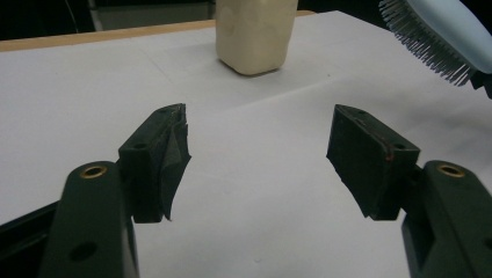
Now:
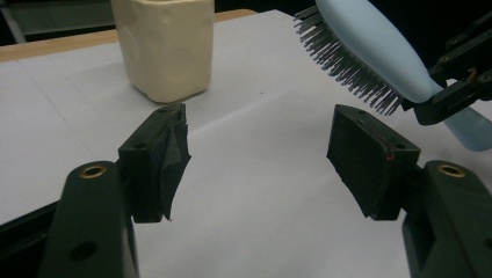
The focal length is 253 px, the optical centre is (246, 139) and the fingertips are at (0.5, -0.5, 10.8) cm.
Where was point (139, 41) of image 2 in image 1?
[237, 16]
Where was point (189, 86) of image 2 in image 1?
[269, 61]
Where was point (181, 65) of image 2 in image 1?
[267, 41]
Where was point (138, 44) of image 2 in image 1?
[236, 20]
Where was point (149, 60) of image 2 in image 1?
[242, 35]
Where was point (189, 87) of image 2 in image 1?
[269, 63]
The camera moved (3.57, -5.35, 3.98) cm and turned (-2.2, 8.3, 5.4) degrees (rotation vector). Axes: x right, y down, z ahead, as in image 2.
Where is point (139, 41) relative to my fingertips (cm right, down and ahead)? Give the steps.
Match in image 1: (237, 16)
Lens distortion: small
Without the rotation = (237, 16) rotated by (2.2, -8.3, -5.4) degrees = (187, 4)
Parallax in x = 187 - 139 = 48 px
Pixels from centre = 187 - 246 = -59 px
Depth = (focal length × move right - pixels from centre × move ahead) / parallax = (253 × 3.57 - (-59) × 3.98) / 48 = (903.21 - (-234.82)) / 48 = 1138.03 / 48 = 23.7 cm
Right of the camera = (x - centre x) × depth / focal length = (139 - 246) × 23.7 / 253 = -10.0 cm
Down from the camera = (y - centre y) × depth / focal length = (41 - 139) × 23.7 / 253 = -9.2 cm
From the fingertips = (right, down, depth) - fingertips = (-10.0, -9.2, 23.7) - (0.5, -0.5, 10.8) = (-10.5, -8.7, 12.9) cm
Would the fingertips close on that exact spot? no
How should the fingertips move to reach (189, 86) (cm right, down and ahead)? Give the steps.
Match in image 1: (269, 61)
Lens distortion: small
Without the rotation = (269, 61) rotated by (2.2, -8.3, -5.4) degrees = (224, 50)
Parallax in y = 50 - 86 = -36 px
Pixels from centre = 50 - 139 = -89 px
Depth = (focal length × move down - pixels from centre × move ahead) / parallax = (253 × (-5.35) - (-89) × 3.98) / (-36) = (-1353.55 - (-354.22)) / (-36) = -999.33 / (-36) = 27.8 cm
Right of the camera = (x - centre x) × depth / focal length = (189 - 246) × 27.8 / 253 = -6.3 cm
Down from the camera = (y - centre y) × depth / focal length = (86 - 139) × 27.8 / 253 = -5.8 cm
From the fingertips = (right, down, depth) - fingertips = (-6.3, -5.8, 27.8) - (0.5, -0.5, 10.8) = (-6.8, -5.3, 17.0) cm
Would the fingertips close on that exact spot? no
